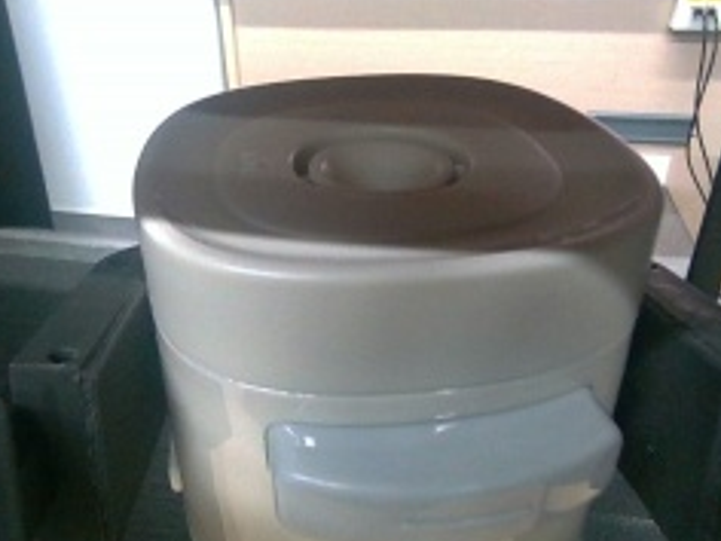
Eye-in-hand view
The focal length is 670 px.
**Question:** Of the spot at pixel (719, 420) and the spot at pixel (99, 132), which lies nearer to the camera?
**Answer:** spot at pixel (719, 420)

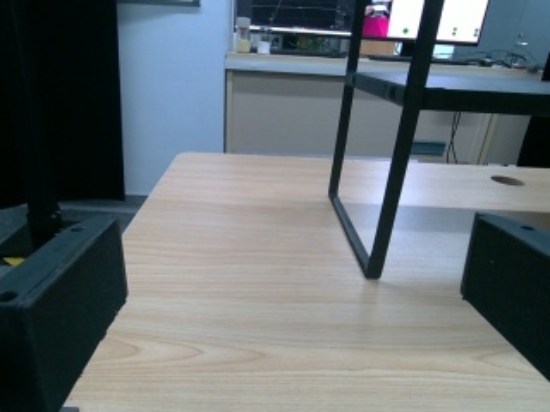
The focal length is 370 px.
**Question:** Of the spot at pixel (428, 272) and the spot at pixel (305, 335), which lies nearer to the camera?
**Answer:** spot at pixel (305, 335)

